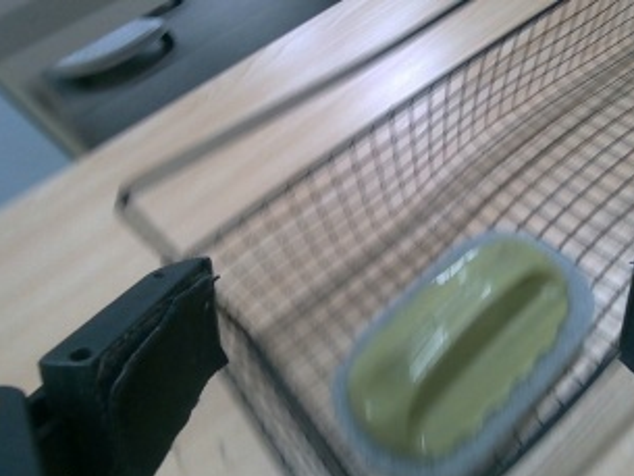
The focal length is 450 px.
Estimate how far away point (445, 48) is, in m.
0.372
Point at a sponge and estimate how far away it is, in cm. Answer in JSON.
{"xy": [466, 348], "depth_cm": 18.8}
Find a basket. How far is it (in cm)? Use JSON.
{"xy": [610, 138], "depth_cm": 28.5}
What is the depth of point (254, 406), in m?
0.237
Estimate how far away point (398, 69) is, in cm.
36.8
